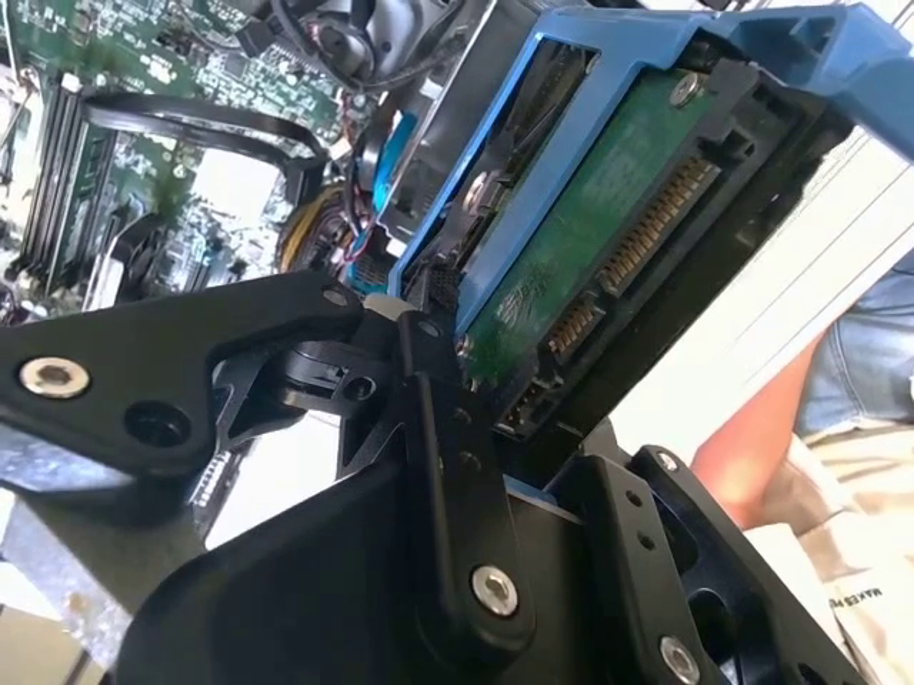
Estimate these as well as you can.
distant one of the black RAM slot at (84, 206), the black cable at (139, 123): the black RAM slot
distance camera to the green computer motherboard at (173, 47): 32.8 centimetres
